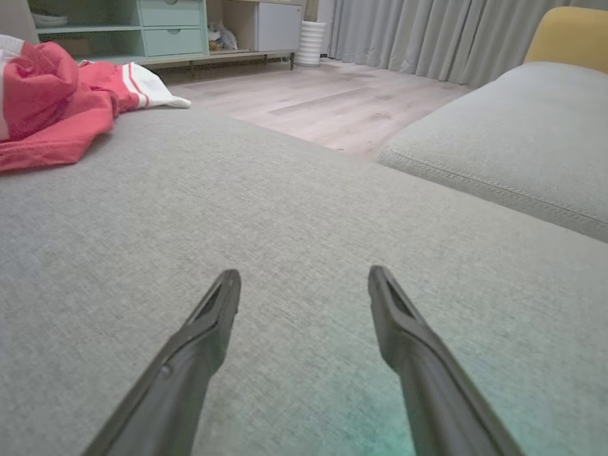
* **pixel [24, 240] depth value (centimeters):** 16
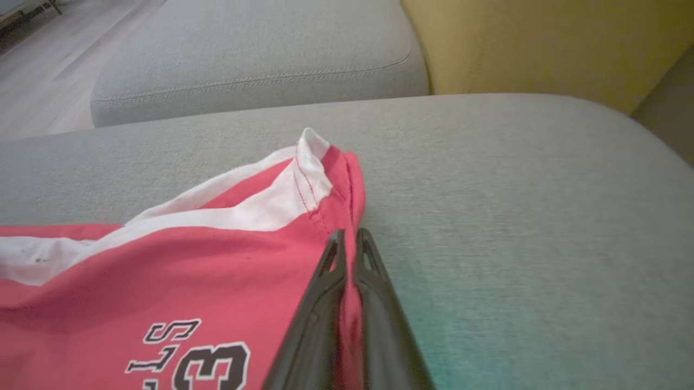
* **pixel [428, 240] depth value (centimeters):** 16
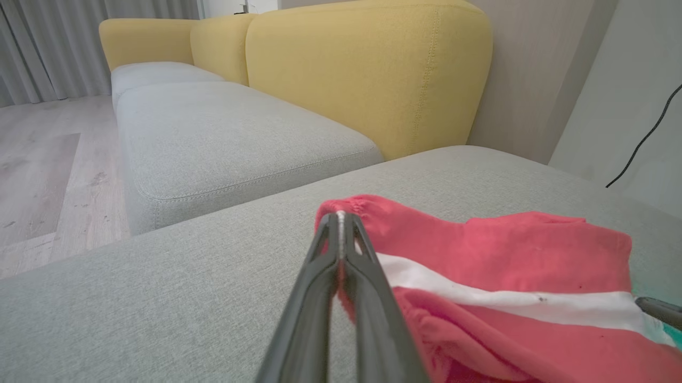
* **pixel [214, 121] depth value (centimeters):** 66
